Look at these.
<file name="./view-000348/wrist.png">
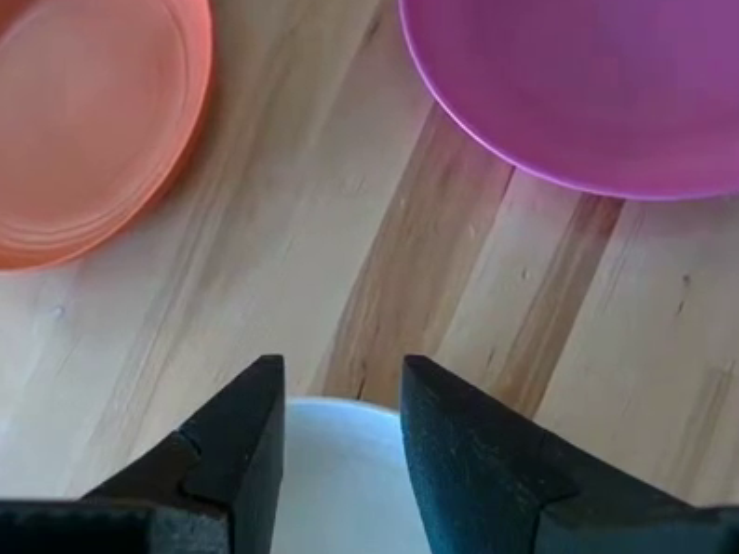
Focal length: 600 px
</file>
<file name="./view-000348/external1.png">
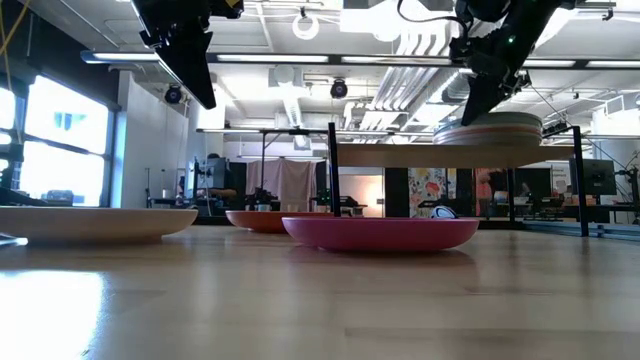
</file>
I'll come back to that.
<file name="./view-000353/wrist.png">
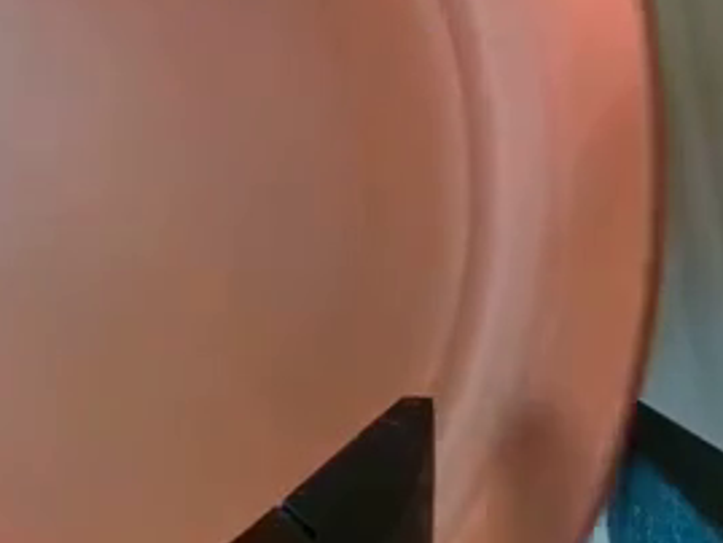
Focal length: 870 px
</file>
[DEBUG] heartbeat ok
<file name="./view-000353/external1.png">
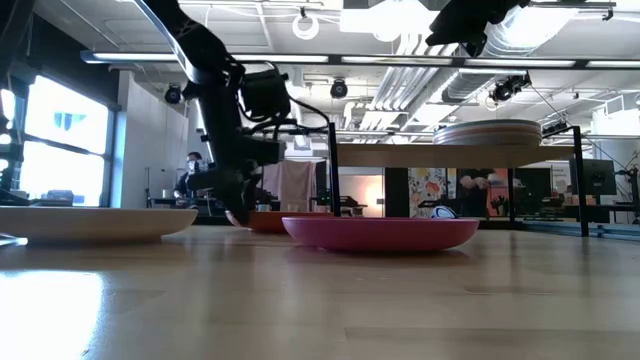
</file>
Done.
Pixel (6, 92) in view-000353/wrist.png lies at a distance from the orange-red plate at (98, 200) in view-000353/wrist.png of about 2.3 cm.
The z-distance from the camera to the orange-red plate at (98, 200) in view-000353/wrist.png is 13.7 cm.
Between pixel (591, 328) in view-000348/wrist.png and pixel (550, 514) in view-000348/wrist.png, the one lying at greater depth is pixel (591, 328) in view-000348/wrist.png.
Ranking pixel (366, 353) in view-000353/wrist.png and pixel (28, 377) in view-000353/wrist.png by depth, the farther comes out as pixel (28, 377) in view-000353/wrist.png.
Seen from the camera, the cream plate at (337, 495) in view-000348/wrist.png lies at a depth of 24.8 cm.
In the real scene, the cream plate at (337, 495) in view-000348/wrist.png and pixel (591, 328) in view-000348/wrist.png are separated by 12.1 cm, point to point.
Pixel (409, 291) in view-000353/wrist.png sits 11.8 cm from the camera.
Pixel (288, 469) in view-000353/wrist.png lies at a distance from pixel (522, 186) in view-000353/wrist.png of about 5.5 cm.
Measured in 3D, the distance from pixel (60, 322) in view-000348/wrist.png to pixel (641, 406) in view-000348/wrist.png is 26.3 cm.
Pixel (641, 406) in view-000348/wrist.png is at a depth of 24.1 cm.
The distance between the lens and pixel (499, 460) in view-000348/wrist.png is 7.0 cm.
